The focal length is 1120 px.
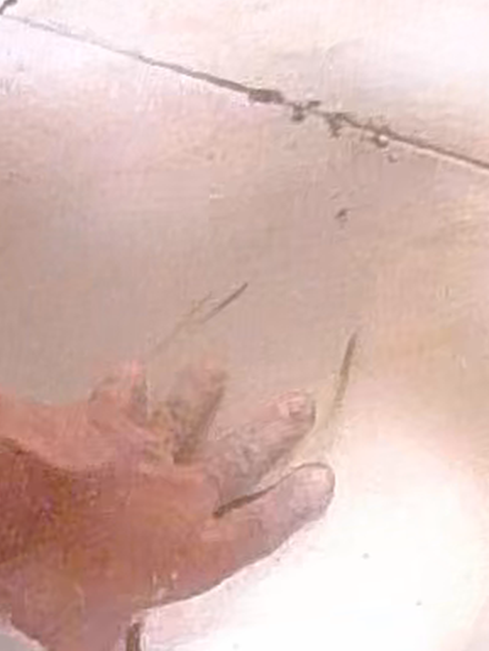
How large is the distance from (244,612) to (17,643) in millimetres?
90

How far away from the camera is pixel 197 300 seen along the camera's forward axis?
0.543 meters

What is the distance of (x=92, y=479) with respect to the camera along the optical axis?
36.9cm

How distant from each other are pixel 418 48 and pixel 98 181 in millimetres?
232

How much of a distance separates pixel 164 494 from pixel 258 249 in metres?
0.197

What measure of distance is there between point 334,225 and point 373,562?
19.2 cm

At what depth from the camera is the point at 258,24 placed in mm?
683

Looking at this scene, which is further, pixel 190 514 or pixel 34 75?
pixel 34 75

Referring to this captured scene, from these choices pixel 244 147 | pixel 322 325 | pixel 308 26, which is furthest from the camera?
pixel 308 26

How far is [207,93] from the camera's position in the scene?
2.111 feet

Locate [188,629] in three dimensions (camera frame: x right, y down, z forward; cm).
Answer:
(-2.2, 12.0, 43.8)

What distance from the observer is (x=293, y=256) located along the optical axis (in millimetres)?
567

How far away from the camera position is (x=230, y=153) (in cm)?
60.9

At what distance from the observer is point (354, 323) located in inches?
21.34

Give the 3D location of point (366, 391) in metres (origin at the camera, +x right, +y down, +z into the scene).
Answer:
(0.056, 0.030, 0.520)

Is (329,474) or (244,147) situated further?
(244,147)

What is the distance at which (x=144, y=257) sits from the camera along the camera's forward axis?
56.1 cm

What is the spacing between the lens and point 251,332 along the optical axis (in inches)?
20.98

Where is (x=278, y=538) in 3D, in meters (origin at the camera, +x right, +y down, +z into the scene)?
(0.013, 0.086, 0.451)

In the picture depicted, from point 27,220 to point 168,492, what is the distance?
21.6 cm

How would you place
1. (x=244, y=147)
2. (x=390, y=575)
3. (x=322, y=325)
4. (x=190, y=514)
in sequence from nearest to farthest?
1. (x=190, y=514)
2. (x=390, y=575)
3. (x=322, y=325)
4. (x=244, y=147)

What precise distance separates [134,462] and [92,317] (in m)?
0.143
